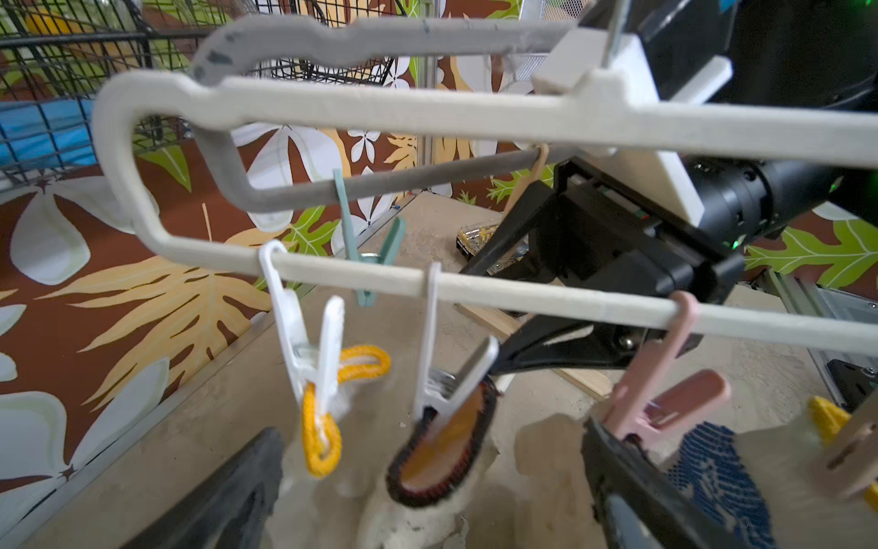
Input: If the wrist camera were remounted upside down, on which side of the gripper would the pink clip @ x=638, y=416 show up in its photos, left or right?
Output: Left
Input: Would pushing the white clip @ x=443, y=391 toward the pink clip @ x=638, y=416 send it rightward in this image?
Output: Yes
